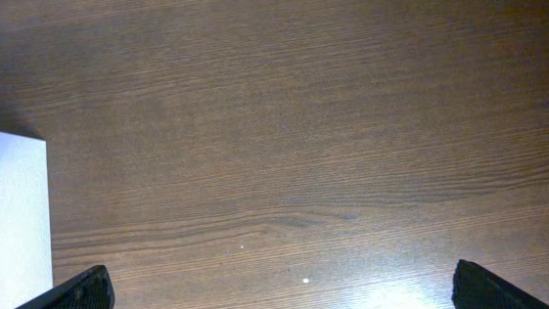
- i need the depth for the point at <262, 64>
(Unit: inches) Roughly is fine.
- 15 inches.
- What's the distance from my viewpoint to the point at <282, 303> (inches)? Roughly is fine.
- 14 inches.
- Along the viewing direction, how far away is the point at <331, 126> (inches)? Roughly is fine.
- 15 inches.
